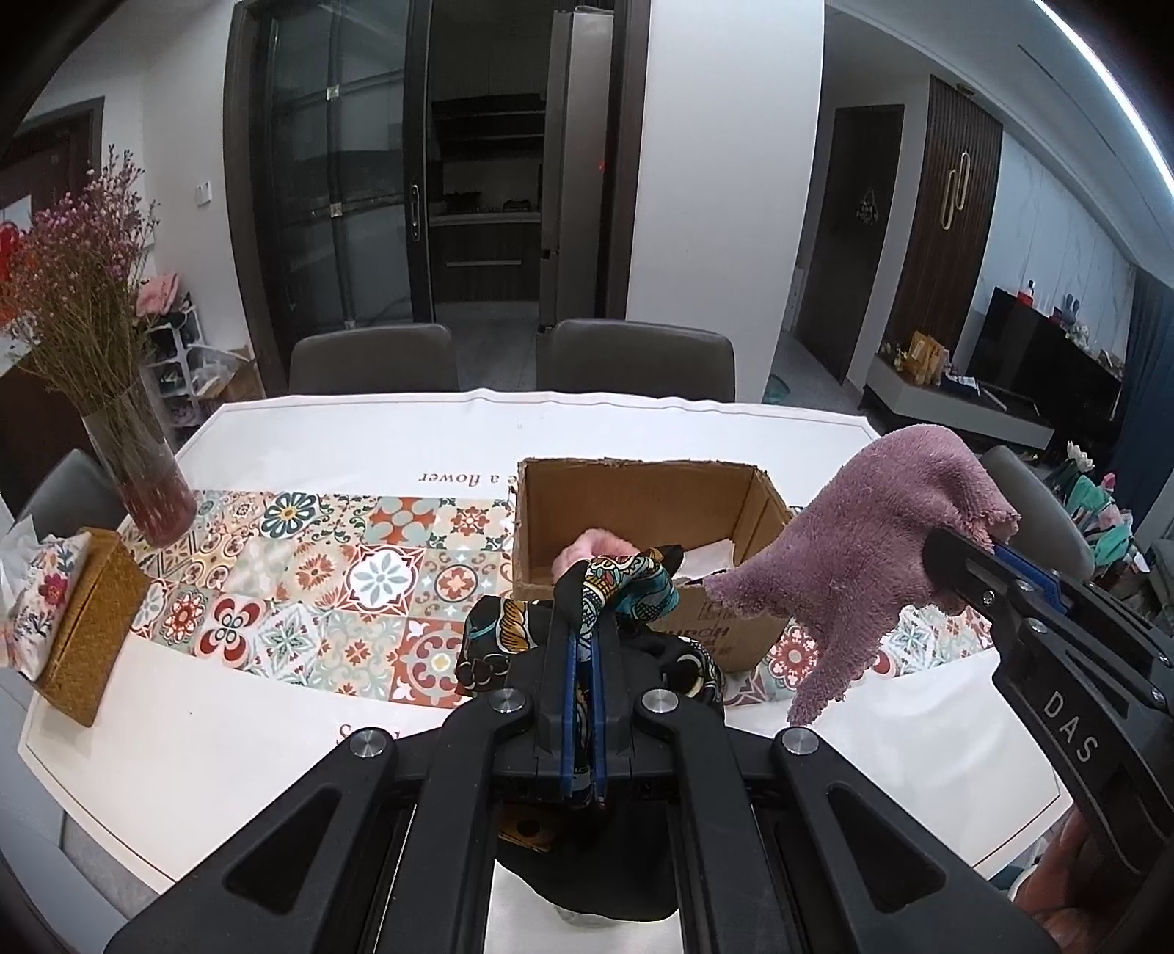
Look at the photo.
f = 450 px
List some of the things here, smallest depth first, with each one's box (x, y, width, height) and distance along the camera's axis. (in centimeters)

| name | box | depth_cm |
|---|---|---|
| cardboard box | [513, 459, 279, 213] | 45.2 |
| dark gray chair | [289, 324, 170, 71] | 80.7 |
| dark gray chair | [537, 319, 198, 83] | 84.1 |
| cardboard box | [902, 331, 47, 55] | 196.4 |

